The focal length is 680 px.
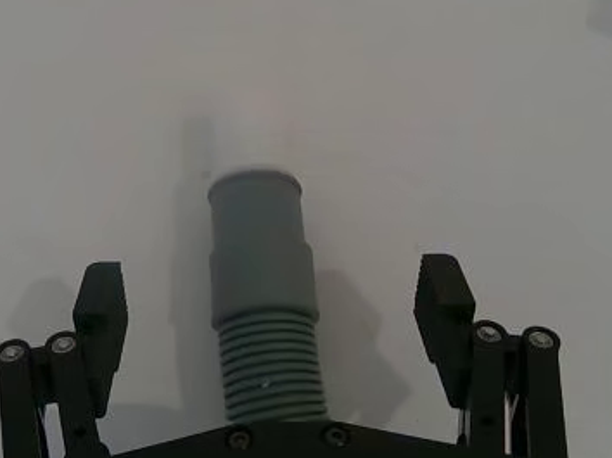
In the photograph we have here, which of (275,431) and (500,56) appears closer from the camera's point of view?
(275,431)

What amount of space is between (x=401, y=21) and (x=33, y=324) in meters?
0.164

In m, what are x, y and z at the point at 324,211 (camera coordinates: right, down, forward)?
(0.005, -0.006, 0.213)

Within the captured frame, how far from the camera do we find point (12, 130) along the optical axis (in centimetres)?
20.6

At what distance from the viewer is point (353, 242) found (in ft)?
0.694

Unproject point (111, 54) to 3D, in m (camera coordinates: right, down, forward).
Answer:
(-0.065, -0.059, 0.222)

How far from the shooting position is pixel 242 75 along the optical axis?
0.748ft

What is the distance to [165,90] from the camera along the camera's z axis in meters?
0.221

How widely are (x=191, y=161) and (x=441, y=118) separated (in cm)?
8.7

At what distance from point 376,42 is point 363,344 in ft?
0.359

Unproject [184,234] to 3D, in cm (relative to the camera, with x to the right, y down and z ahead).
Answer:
(-3.7, 0.2, 20.5)

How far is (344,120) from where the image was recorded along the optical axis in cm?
22.8

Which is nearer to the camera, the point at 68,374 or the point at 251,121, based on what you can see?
the point at 68,374

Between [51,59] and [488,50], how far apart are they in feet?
0.507

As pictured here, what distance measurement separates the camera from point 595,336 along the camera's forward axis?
0.214m

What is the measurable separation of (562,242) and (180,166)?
0.409 ft

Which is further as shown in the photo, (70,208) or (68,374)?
(70,208)

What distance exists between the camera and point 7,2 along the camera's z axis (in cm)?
22.4

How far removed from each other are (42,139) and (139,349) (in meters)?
0.073

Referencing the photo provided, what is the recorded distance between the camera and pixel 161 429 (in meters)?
0.183

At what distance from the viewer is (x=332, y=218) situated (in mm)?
213
